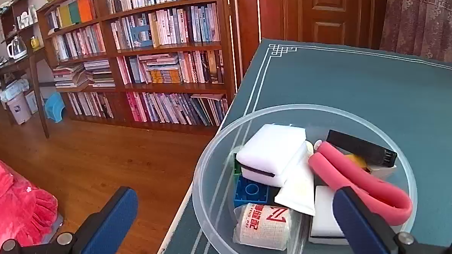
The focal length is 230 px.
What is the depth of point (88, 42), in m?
1.367
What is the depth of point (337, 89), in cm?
38.8
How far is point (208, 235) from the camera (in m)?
0.168
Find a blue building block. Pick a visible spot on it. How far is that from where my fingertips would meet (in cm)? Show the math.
Where the fingertips would meet: pixel (234, 181), depth ≈ 13.1 cm
Blue building block: pixel (249, 191), depth ≈ 21.8 cm
Ahead = object depth - fingertip depth = 21.8 - 13.1 = 8.7 cm
Right of the fingertips ≈ 1.4 cm
Down from the fingertips ≈ 3.3 cm
Distance = √(ahead² + right² + down²) = √(8.7² + 1.4² + 3.3²) = 9.4 cm
